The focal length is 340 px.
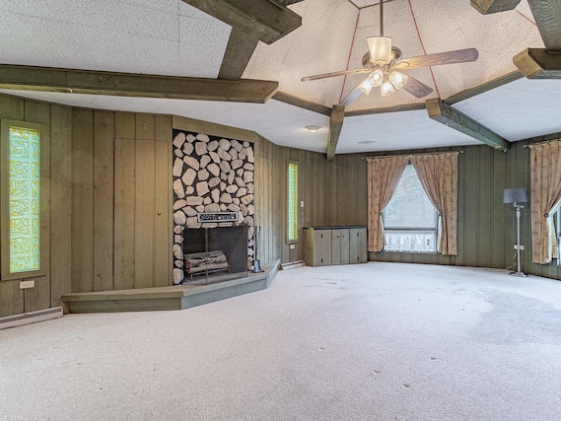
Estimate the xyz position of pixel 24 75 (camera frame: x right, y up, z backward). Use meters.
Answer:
(-2.19, 1.15, -2.86)

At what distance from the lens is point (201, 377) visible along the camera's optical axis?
2357 millimetres

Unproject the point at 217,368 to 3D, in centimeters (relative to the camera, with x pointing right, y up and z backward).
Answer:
(-47, -116, -249)

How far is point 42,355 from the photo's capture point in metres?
2.69

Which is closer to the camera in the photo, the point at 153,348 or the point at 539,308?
the point at 153,348

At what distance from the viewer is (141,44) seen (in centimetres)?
251

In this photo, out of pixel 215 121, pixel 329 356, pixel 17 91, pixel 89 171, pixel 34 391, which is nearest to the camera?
pixel 34 391

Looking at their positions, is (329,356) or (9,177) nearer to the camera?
(329,356)

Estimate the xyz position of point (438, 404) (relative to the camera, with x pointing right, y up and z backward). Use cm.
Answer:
(95, -117, -204)

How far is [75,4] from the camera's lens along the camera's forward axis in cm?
203

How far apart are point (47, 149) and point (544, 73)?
15.5ft

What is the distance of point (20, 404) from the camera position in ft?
6.66

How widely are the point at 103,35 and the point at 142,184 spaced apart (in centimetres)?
198

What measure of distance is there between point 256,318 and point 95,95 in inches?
110

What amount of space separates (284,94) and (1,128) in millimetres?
2837

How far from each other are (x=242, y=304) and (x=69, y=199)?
2.30 metres

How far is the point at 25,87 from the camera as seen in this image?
2.91 meters

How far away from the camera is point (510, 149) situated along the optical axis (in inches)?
240

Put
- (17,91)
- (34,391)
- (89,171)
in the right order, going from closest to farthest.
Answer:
(34,391)
(17,91)
(89,171)

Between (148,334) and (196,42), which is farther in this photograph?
(148,334)

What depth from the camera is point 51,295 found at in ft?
11.9

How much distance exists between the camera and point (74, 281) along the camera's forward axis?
12.5 feet

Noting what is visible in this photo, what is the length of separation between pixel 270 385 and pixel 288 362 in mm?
360
